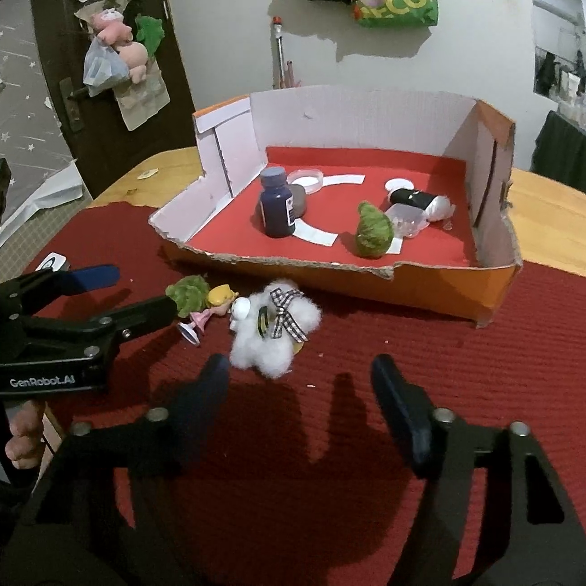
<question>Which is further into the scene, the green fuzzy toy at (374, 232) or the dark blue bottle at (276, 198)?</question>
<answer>The dark blue bottle, by depth.</answer>
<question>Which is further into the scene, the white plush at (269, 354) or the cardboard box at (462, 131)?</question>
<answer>The cardboard box, by depth.</answer>
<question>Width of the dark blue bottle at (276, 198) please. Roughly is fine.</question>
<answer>Around 1 in, I'd say.</answer>
